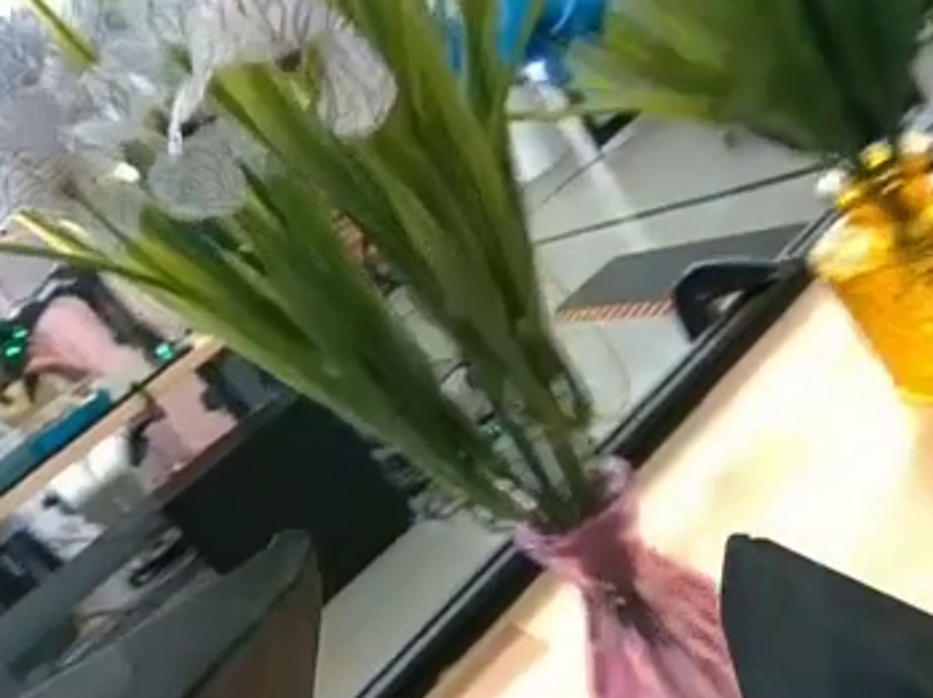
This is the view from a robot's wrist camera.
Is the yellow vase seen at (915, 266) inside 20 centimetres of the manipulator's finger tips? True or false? false
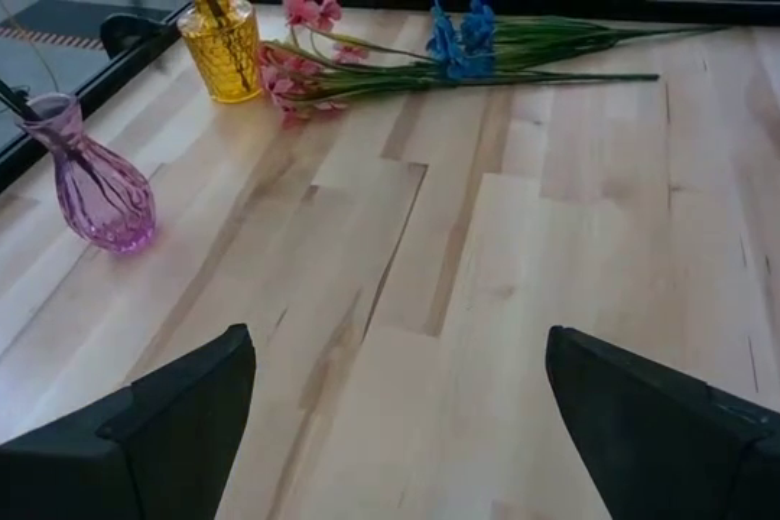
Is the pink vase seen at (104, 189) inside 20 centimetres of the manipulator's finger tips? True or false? false
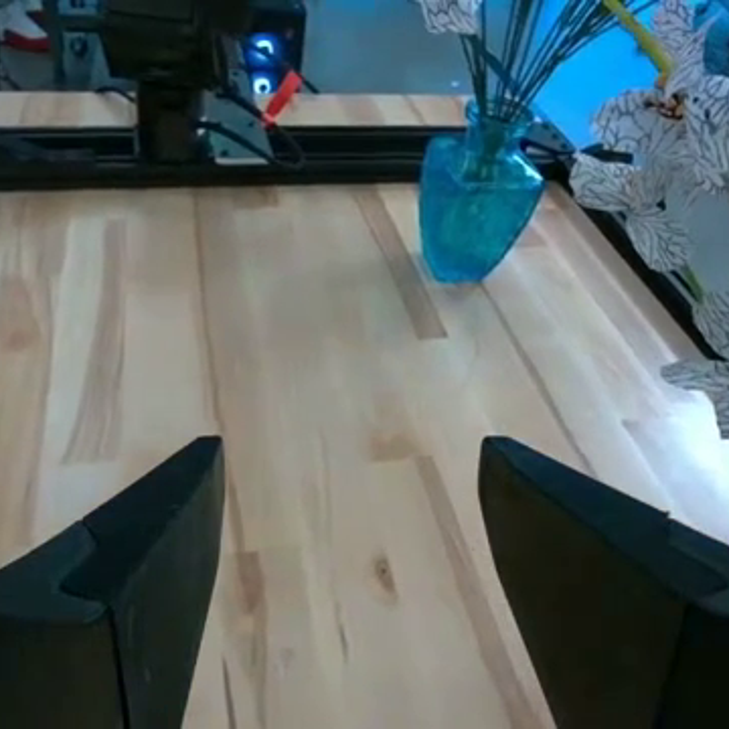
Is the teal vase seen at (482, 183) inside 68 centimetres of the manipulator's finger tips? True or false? true
